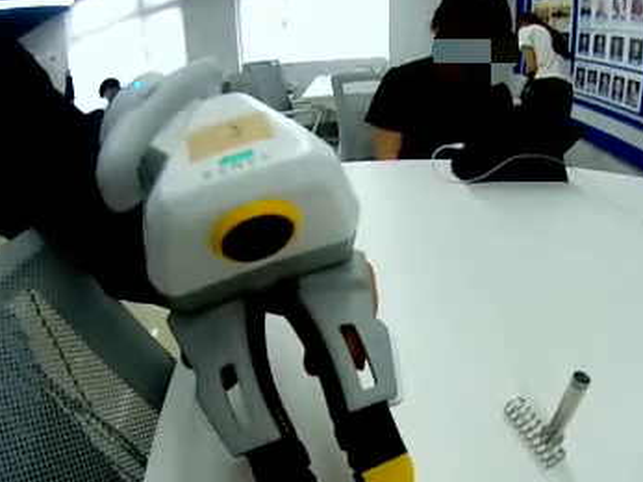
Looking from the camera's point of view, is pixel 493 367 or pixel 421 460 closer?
pixel 421 460

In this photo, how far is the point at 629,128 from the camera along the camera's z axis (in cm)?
226.4

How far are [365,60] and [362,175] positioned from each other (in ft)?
13.802

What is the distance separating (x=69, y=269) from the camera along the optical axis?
0.241 metres

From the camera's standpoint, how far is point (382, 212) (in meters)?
0.521

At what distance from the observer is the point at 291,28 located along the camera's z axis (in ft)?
13.641

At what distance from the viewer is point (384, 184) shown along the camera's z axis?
0.622 metres

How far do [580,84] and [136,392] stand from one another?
12.845ft

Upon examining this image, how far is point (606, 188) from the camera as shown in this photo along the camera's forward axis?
2.033 ft

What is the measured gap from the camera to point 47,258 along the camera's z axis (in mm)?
229

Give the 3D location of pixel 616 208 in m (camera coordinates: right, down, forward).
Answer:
(0.490, -0.086, 0.529)

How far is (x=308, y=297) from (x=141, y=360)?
199 millimetres

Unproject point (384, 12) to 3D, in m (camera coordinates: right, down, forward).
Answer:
(0.608, -2.766, 4.028)

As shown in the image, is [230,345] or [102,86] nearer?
[230,345]

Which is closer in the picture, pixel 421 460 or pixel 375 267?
pixel 421 460

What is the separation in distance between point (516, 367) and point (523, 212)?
322 mm

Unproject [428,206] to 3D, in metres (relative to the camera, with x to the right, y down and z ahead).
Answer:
(0.147, -0.051, 0.529)

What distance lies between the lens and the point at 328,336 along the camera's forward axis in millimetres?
147

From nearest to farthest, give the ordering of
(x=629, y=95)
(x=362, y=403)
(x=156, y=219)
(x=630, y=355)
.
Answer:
(x=156, y=219) < (x=362, y=403) < (x=630, y=355) < (x=629, y=95)

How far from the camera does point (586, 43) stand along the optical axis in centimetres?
261.1

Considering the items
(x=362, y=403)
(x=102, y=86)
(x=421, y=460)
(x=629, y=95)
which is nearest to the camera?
(x=362, y=403)

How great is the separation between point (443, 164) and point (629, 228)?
36.1 cm

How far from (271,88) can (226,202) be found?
2.516 meters
